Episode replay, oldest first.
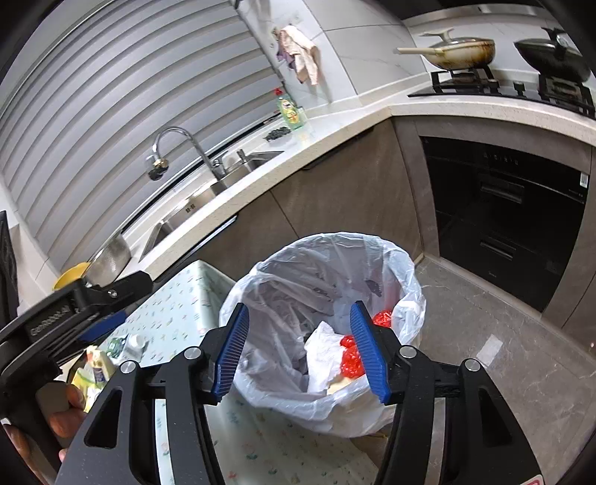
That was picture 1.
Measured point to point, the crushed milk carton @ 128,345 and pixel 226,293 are 25.8 cm apart.
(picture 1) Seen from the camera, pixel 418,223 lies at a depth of 94.3 cm.
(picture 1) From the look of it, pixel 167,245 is 53.7 cm from the camera.
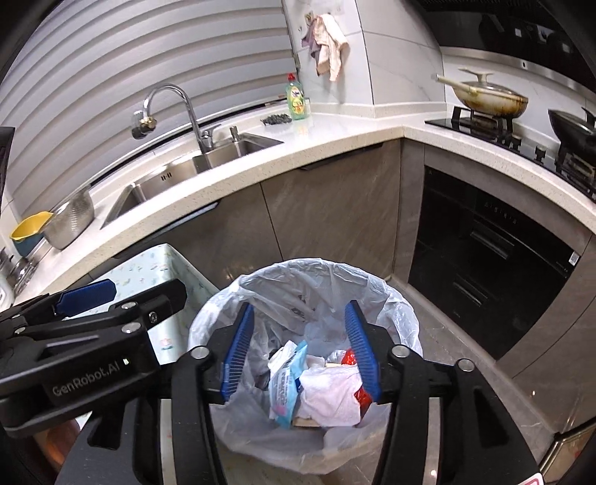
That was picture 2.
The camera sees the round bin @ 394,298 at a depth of 24.5 cm.
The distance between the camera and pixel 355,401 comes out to 25.6 cm.
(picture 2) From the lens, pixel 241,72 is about 81.4 cm away.
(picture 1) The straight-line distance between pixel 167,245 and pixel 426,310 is 100.7 cm.
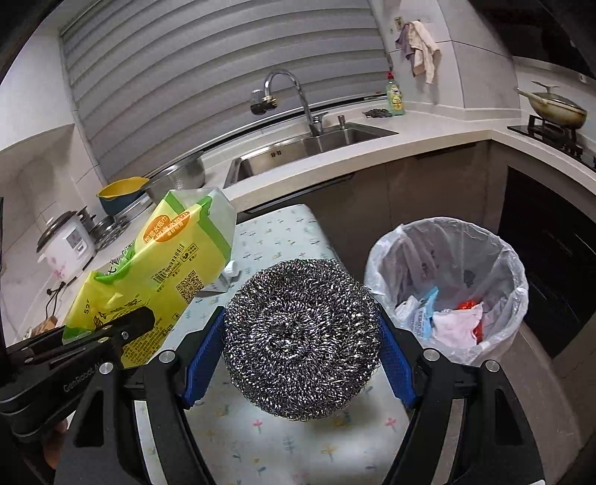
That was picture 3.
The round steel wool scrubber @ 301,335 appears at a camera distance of 9.8 cm.
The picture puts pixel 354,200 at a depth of 62.4 cm.
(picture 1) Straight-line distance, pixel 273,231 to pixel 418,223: 68.0 cm.
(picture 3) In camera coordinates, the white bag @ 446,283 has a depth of 42.1 cm.
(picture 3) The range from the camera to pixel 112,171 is 89.5 cm.
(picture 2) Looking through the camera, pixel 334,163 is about 59.9 cm away.
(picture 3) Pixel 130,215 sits 80.7 cm from the camera.
